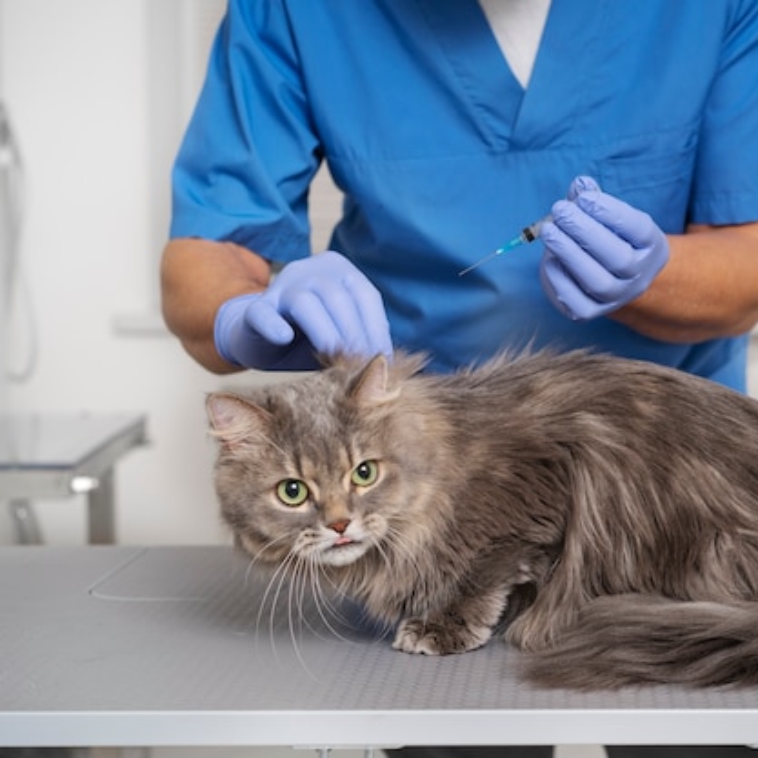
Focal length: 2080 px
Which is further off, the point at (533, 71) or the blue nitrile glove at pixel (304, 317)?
That would be the point at (533, 71).
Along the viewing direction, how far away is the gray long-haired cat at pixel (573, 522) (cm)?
Its depth is about 119.7 cm.
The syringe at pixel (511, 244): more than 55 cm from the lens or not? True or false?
true
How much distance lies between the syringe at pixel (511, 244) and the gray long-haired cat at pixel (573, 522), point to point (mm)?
About 224 mm apart.
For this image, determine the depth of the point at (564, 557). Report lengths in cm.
Its depth is about 119.6 cm.
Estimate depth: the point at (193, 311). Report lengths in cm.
Looks like 138.6 cm.
